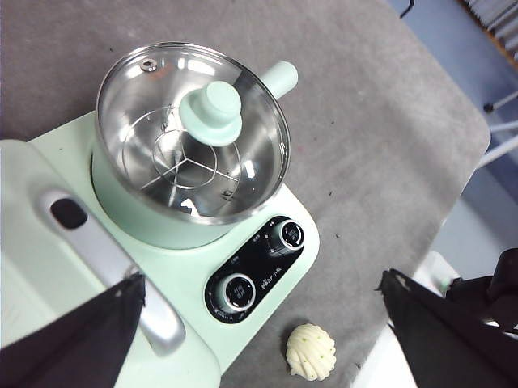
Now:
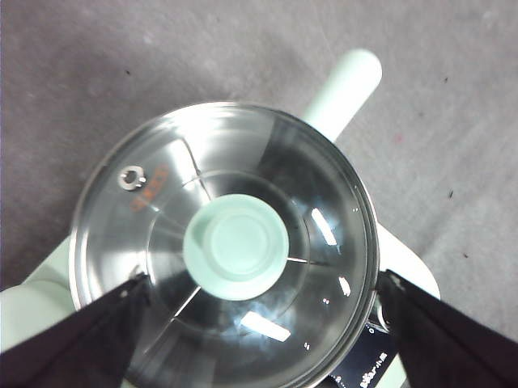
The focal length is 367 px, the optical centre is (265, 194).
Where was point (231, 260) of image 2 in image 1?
[217, 104]
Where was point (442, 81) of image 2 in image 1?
[330, 122]
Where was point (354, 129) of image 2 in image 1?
hidden
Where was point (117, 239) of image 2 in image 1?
[123, 108]
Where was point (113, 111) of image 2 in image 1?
[93, 71]
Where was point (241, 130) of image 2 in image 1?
[216, 70]
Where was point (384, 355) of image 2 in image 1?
[279, 269]
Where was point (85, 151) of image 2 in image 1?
[63, 91]
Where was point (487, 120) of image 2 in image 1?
[356, 153]
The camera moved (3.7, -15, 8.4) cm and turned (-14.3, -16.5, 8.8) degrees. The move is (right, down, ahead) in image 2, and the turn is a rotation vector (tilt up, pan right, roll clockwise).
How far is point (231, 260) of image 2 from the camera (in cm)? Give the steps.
In image 1: (217, 104)
Lens distortion: small
Without the rotation = (217, 104) rotated by (14.3, 16.5, -8.8) degrees = (302, -1)
Parallax in y = -1 - 260 = -261 px
Pixels from centre = -1 - 194 = -195 px
Depth = (focal length * move down - pixels from centre * move ahead) / parallax = (367 * (-15) - (-195) * 8.4) / (-261) = (-5505 - (-1638)) / (-261) = -3867 / (-261) = 14.8 cm
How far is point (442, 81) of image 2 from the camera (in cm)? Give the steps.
In image 1: (330, 122)
Lens distortion: small
Without the rotation = (330, 122) rotated by (14.3, 16.5, -8.8) degrees = (438, -14)
Parallax in y = -14 - 81 = -95 px
Pixels from centre = -14 - 194 = -208 px
Depth = (focal length * move down - pixels from centre * move ahead) / parallax = (367 * (-15) - (-208) * 8.4) / (-95) = (-5505 - (-1747.2)) / (-95) = -3757.8 / (-95) = 39.6 cm
